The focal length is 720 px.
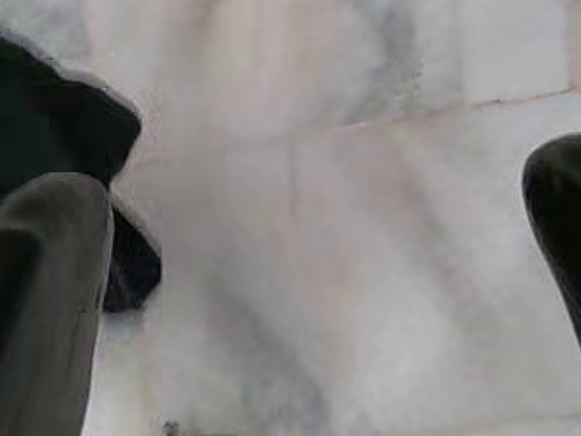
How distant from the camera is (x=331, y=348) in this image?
691 millimetres

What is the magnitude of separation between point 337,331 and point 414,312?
0.08m

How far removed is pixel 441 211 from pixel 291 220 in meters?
0.15

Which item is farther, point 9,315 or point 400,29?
point 400,29

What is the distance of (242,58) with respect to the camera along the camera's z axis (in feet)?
2.44

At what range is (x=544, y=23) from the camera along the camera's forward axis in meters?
0.73

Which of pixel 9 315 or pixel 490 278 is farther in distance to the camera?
pixel 490 278

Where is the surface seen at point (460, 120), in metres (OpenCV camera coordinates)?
(0.171, -0.098, 0.713)

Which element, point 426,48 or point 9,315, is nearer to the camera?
point 9,315

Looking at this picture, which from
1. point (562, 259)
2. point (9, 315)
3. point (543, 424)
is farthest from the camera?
point (543, 424)

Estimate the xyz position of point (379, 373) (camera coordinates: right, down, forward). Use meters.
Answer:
(0.085, 0.147, 0.682)

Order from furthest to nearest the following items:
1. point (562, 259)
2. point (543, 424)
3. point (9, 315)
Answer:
point (543, 424) → point (562, 259) → point (9, 315)

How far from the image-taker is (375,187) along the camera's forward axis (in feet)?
2.31

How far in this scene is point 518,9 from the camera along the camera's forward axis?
0.74 metres

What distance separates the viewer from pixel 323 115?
0.72 meters

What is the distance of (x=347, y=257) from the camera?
27.19 inches

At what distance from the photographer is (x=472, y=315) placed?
67.2cm

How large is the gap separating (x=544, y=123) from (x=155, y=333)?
1.418 ft

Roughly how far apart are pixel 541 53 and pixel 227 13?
1.073 ft

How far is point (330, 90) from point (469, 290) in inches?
9.50

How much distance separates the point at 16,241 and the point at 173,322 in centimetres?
63.1

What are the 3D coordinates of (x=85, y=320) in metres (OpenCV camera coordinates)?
(-0.025, 0.012, 0.087)

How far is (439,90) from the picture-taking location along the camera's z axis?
721 mm
